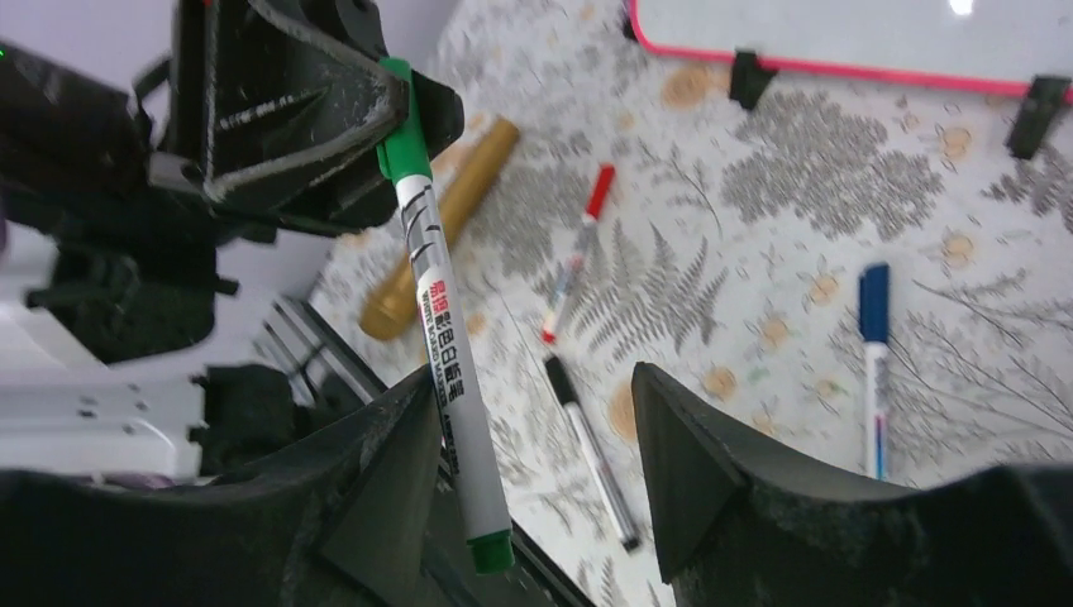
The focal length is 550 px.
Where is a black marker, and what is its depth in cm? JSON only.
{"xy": [553, 366], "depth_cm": 39.4}
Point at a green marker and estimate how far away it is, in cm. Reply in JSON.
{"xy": [400, 152], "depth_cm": 14.6}
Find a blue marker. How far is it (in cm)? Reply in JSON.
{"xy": [873, 306], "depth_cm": 27.3}
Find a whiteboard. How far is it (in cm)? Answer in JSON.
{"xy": [973, 44], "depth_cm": 25.3}
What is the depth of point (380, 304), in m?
0.499
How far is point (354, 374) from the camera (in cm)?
56.2
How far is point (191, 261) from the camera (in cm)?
28.1
